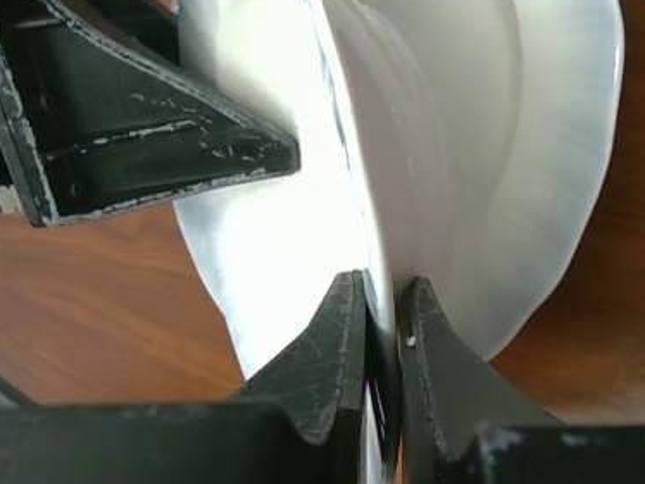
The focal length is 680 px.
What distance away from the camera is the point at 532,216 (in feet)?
0.644

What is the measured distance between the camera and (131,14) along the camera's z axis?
254 millimetres

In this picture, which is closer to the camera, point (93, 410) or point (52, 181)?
point (93, 410)

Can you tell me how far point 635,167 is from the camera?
19.4 centimetres

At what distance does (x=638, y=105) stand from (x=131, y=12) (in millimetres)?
181

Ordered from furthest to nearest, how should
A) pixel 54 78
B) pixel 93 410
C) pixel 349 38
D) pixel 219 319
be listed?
pixel 219 319 > pixel 54 78 > pixel 349 38 > pixel 93 410

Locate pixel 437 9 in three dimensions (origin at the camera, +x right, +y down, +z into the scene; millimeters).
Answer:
(38, -78, 221)

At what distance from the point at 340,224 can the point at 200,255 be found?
2.99 inches

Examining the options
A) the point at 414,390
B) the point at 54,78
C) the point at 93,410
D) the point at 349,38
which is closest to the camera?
the point at 93,410

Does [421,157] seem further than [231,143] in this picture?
No

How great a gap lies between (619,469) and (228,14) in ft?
0.680

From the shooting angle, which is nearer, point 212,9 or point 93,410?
point 93,410

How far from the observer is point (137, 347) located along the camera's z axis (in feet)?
1.395

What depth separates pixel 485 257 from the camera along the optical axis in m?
0.206

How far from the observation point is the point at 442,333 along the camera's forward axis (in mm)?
106

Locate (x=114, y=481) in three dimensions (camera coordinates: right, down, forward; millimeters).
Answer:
(-10, 11, 34)

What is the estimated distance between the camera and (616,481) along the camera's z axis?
0.031 meters

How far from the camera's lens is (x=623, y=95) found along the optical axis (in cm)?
19.5

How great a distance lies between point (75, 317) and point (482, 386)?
44.7 centimetres

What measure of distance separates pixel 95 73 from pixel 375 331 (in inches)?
5.57

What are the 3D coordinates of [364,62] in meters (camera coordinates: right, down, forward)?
(0.008, -0.035, 0.131)

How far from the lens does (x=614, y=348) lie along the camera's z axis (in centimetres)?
20.3

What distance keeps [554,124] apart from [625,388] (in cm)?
8.4
